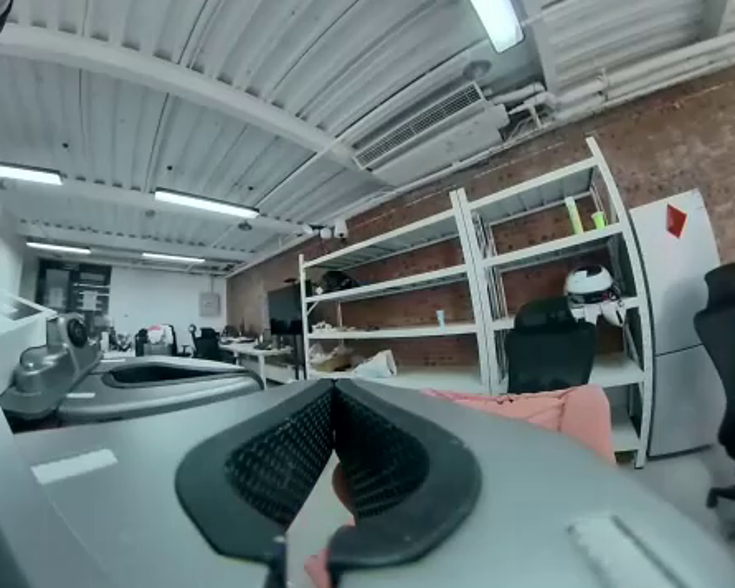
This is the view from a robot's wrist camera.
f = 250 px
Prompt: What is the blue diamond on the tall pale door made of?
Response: The diamond is red, not blue; its material isn't clear.

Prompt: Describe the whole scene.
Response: This is a wide-angle view of a workspace with a corrugated ceiling, strip lights and a brick wall. Metal shelves holding a few items stand along the wall beside a tall pale cabinet or fridge, with dark office chairs nearby. A dark gripper with textured inner surfaces is in the foreground, and desks are visible in the background.

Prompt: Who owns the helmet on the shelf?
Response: The photo can't show that.

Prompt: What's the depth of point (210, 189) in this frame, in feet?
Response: 8.7

